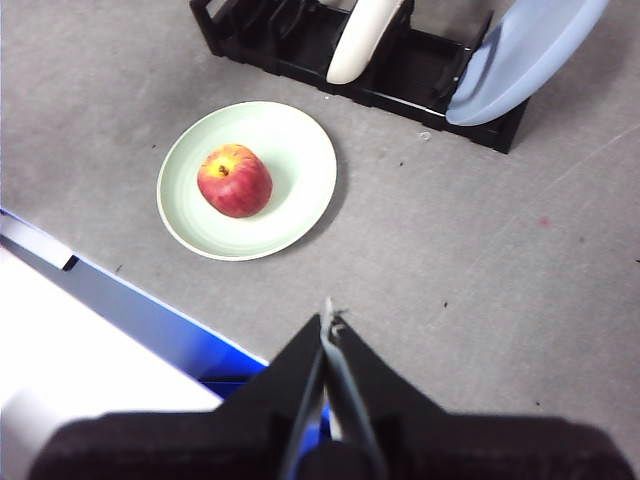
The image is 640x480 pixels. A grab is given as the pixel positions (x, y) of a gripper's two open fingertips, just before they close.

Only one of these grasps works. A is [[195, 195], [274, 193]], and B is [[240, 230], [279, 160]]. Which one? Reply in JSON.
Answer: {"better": "A", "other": "slips"}

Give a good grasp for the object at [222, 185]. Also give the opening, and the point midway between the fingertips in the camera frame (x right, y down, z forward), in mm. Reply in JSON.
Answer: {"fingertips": [[198, 206], [273, 163]], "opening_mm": 90, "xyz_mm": [-96, -56, 472]}

